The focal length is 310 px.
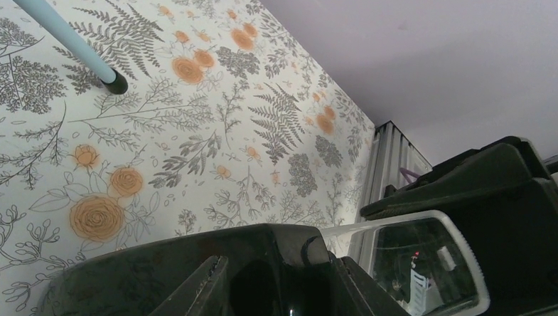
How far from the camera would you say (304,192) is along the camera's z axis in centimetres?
42.2

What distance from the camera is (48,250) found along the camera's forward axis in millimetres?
215

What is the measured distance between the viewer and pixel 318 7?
0.620 meters

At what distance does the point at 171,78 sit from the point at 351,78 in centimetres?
44.2

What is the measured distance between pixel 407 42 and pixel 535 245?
558mm

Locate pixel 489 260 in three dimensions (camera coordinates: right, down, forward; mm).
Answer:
(105, 51, 152)

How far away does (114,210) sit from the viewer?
25.5cm

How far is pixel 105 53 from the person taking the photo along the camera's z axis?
321 millimetres

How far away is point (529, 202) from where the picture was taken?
14.0 cm

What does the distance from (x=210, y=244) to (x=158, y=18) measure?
0.380m

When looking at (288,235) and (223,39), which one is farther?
(223,39)

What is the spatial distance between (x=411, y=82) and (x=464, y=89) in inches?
4.06

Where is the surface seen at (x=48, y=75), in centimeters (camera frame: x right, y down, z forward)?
(-20.7, -7.4, 27.2)

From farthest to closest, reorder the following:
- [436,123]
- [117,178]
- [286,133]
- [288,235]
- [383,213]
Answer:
[436,123], [286,133], [117,178], [383,213], [288,235]

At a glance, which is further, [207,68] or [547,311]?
[207,68]

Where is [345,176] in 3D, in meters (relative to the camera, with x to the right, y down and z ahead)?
(0.108, 0.030, 0.504)

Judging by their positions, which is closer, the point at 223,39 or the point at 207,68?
the point at 207,68

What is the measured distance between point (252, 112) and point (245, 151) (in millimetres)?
69

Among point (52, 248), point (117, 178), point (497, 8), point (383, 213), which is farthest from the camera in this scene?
point (497, 8)

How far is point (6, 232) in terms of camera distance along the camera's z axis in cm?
20.5

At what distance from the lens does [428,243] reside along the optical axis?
0.125m

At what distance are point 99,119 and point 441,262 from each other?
29.3 centimetres

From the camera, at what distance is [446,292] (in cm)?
12.0
